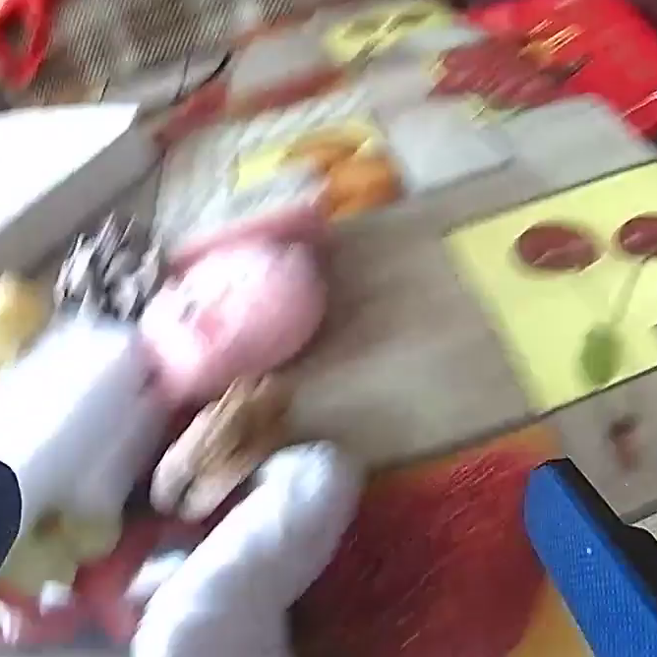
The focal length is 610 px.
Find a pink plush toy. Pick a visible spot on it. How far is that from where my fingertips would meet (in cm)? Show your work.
Where the fingertips would meet: at (276, 455), depth: about 12.9 cm
Pink plush toy: at (248, 306), depth: about 21.8 cm
Forward = object depth - fingertip depth = 21.8 - 12.9 = 8.9 cm
Right of the fingertips: about -1.0 cm
Down from the fingertips: about -3.0 cm
Distance = sqrt(forward^2 + right^2 + down^2) = sqrt(8.9^2 + (-1.0)^2 + (-3.0)^2) = 9.4 cm
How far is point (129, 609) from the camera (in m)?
0.173
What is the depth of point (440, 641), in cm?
13.9
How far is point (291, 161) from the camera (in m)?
0.388
